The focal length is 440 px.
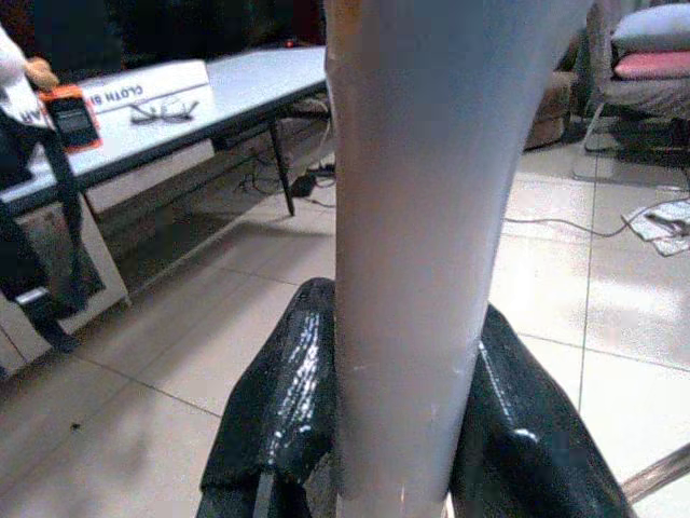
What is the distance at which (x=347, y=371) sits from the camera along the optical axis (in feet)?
0.208

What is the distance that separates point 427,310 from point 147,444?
98.6 centimetres

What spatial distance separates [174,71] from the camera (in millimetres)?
918

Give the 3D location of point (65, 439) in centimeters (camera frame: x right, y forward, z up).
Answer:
(-57.9, 90.4, -37.5)

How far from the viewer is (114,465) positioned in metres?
0.847

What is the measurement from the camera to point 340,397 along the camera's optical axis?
0.066m

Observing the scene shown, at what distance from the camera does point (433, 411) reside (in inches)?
2.40

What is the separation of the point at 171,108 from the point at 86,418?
68.4 cm

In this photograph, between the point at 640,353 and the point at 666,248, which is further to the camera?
the point at 666,248

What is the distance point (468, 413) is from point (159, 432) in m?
0.981

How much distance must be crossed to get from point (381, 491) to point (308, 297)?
33mm

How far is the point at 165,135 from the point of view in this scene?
609 mm

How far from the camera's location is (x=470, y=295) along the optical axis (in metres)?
0.056

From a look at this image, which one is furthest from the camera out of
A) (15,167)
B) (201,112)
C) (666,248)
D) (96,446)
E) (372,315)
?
(666,248)

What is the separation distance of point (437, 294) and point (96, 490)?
992 mm

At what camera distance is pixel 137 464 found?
0.844m

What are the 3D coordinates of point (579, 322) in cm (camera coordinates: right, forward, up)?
(52.9, 98.9, -14.5)

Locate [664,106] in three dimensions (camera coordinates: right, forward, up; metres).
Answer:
(0.950, 1.298, 0.452)

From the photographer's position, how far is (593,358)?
2.977 ft

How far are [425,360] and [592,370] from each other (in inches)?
38.86

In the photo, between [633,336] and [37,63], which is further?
[633,336]

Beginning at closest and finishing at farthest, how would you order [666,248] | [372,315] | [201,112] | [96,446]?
[372,315], [201,112], [96,446], [666,248]

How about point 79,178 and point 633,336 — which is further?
point 633,336
